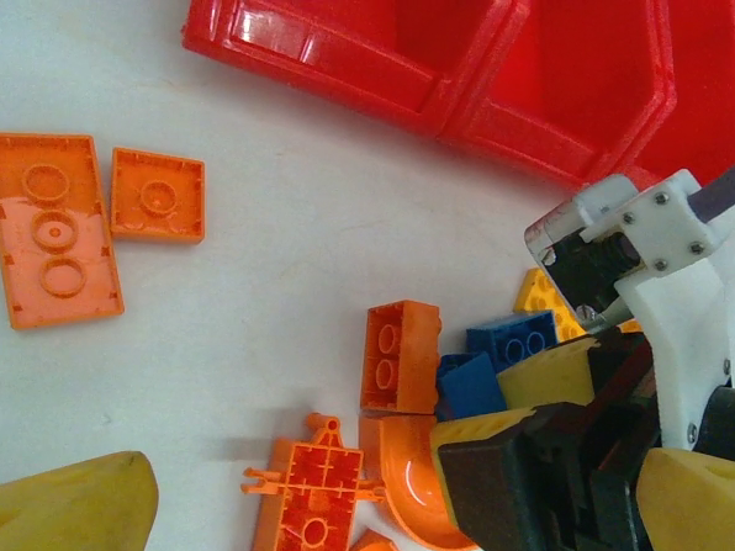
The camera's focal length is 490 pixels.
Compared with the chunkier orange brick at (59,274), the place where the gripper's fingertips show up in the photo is lower.
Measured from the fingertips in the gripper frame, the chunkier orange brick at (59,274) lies 0.11 m to the left, 0.01 m up and 0.08 m forward.
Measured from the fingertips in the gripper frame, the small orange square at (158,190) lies 0.09 m to the left, 0.03 m up and 0.11 m forward.
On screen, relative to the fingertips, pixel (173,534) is lower.
